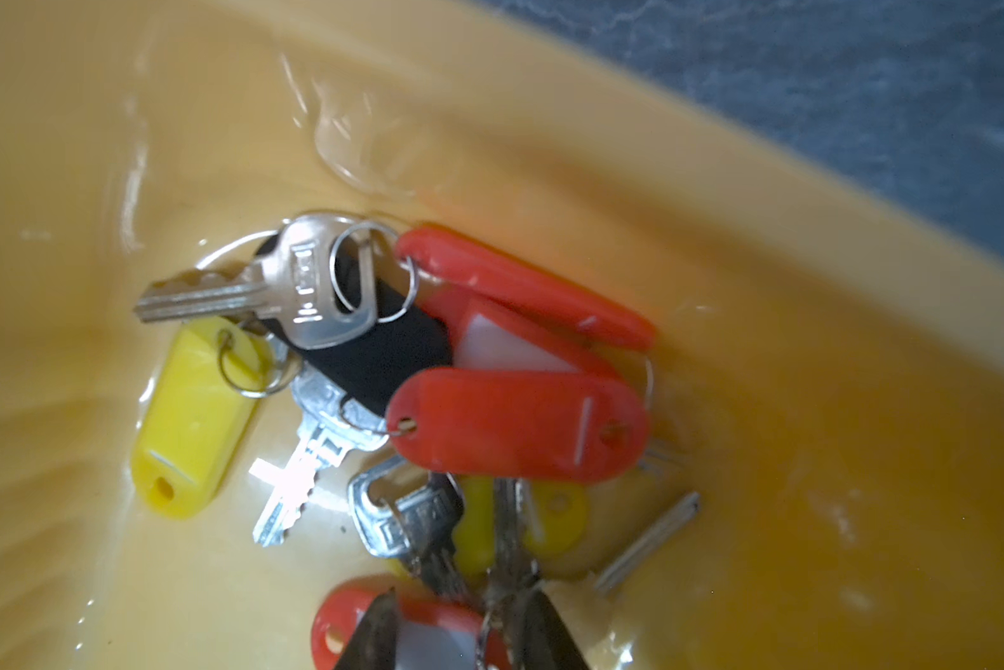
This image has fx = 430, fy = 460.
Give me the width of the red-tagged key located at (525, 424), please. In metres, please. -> Best guess: 0.019 m.
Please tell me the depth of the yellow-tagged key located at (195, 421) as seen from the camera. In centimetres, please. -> Maybe 9.5 cm.
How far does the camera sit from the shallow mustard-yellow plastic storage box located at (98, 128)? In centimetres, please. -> It's about 6.9 cm away.
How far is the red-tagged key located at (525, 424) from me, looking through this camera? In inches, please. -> Its depth is about 3.2 in.
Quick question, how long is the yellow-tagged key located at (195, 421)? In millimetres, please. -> Maybe 47 mm.
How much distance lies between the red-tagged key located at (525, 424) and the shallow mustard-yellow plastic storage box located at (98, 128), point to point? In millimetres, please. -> Close to 86 mm.
